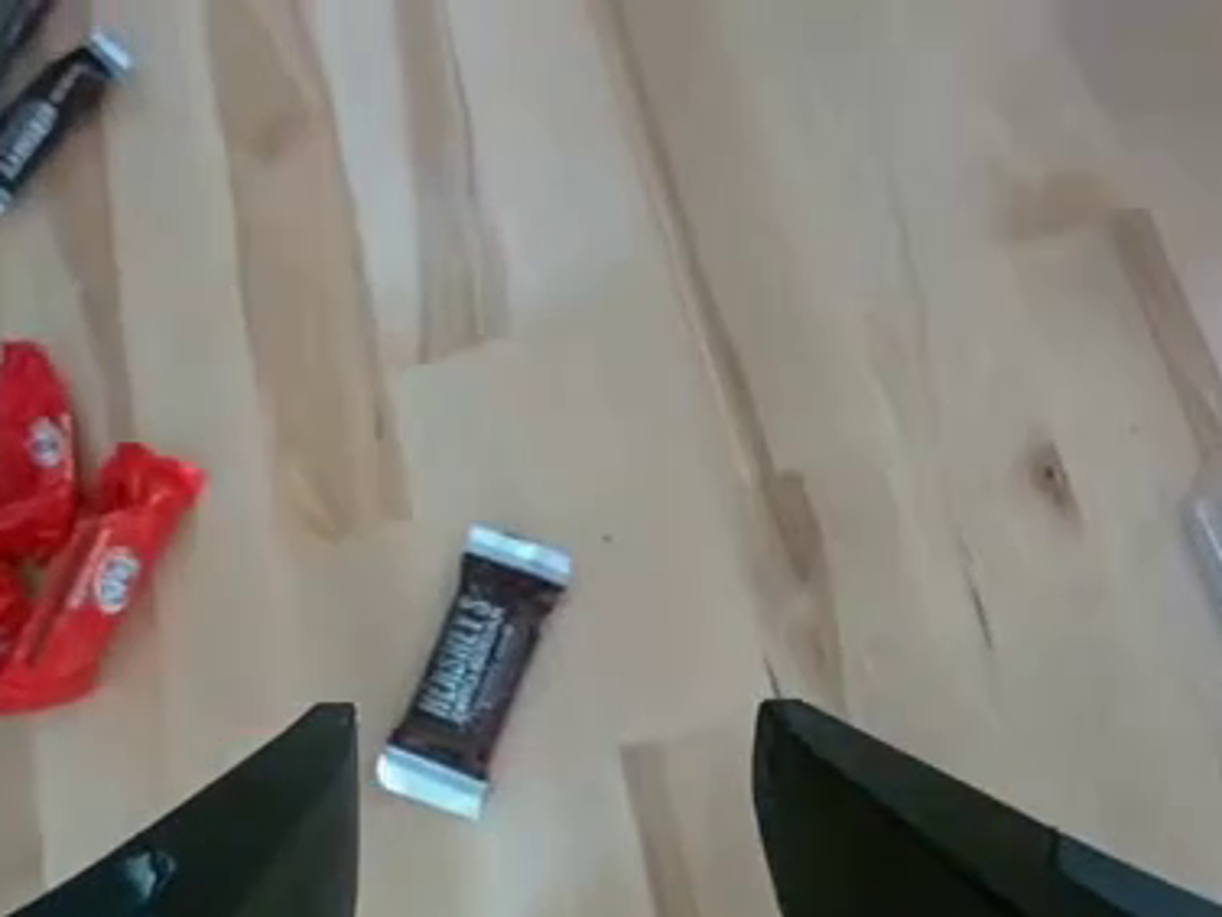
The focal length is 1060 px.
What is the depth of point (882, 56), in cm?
31.5
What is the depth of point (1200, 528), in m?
0.264
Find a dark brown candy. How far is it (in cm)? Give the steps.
Position in the image: (472, 664)
Edges: (423, 802), (525, 538)
Size in pixels = √((525 − 423)² + (802 − 538)²) = 283 px
True size ≈ 7.8 cm
Depth = focal length × true size / size in pixels = 1060 × 7.8 / 283 = 29.2 cm
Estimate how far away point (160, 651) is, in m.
0.325
